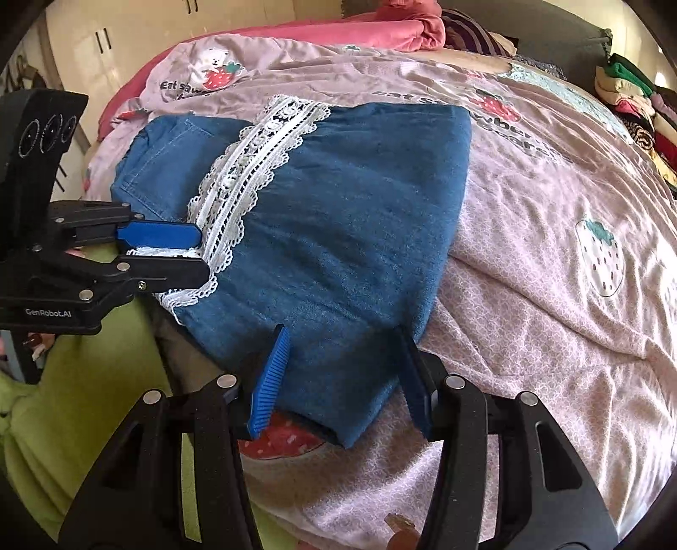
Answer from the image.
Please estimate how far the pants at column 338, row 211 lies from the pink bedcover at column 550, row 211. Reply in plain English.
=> Around 155 millimetres.
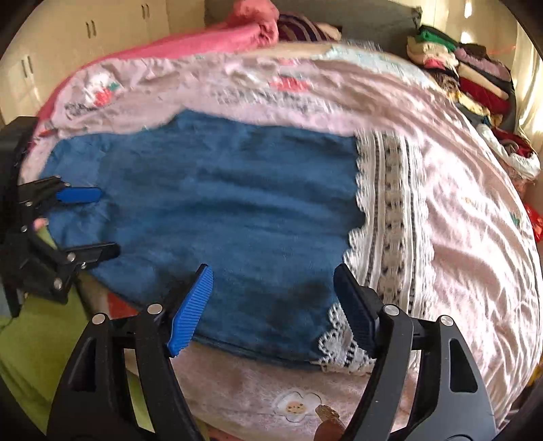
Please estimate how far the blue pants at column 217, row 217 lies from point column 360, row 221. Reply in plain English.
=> Around 108 millimetres.
